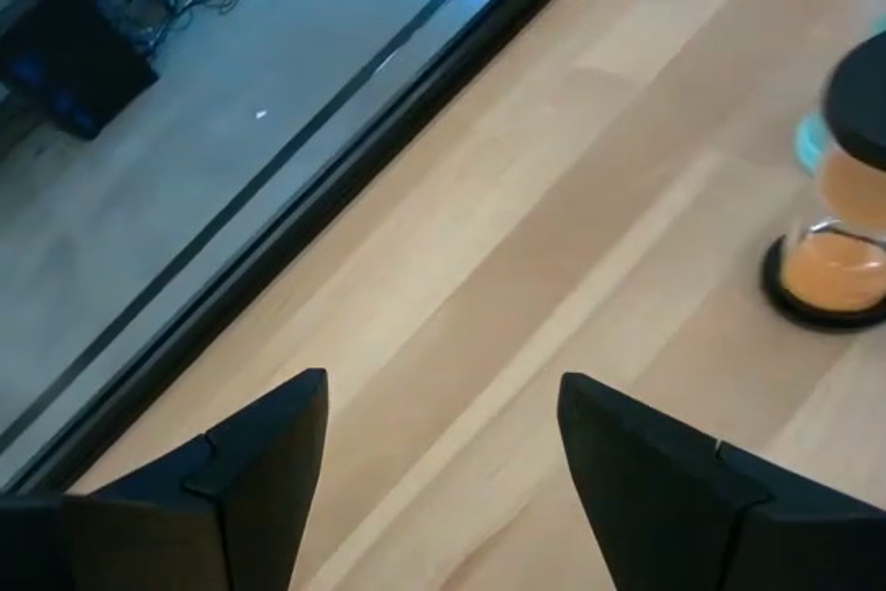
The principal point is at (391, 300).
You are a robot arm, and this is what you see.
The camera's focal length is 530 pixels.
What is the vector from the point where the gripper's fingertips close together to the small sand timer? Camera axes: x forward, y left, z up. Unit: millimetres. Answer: (73, -145, 32)
